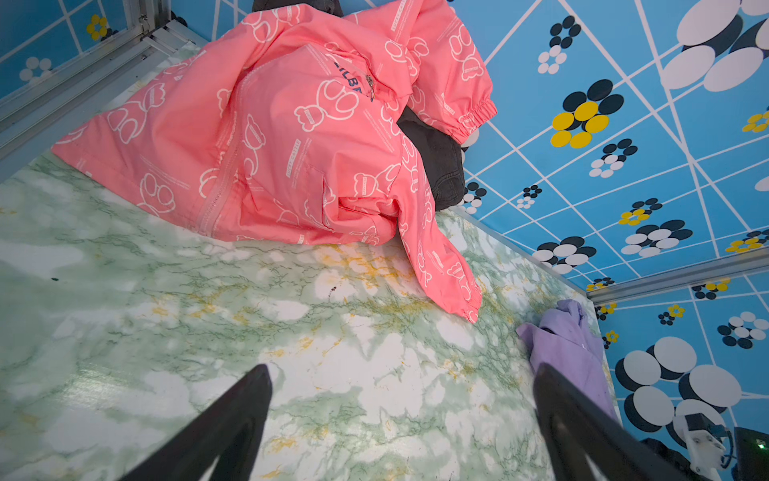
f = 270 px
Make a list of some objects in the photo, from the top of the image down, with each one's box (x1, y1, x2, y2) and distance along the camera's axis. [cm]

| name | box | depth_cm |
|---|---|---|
| pink jacket | [53, 0, 496, 322] | 26.7 |
| purple cloth | [516, 300, 616, 420] | 53.9 |

